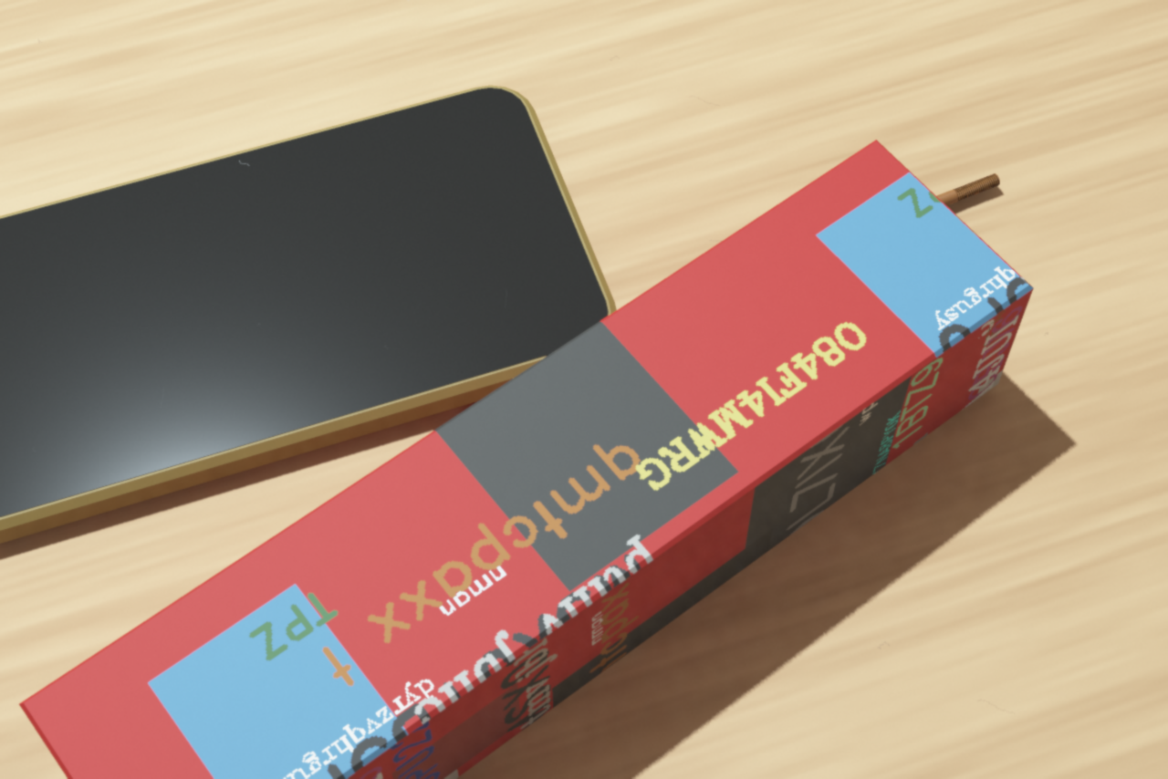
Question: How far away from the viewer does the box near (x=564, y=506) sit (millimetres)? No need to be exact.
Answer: 338

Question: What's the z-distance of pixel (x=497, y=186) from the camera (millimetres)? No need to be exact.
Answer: 410

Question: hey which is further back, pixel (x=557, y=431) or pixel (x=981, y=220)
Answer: pixel (x=981, y=220)

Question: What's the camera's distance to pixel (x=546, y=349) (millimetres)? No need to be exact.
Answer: 390

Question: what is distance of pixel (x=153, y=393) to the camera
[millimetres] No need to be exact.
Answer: 385

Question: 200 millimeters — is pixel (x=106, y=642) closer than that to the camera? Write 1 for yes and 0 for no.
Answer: 0

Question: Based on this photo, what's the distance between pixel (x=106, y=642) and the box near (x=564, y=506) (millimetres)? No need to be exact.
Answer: 98

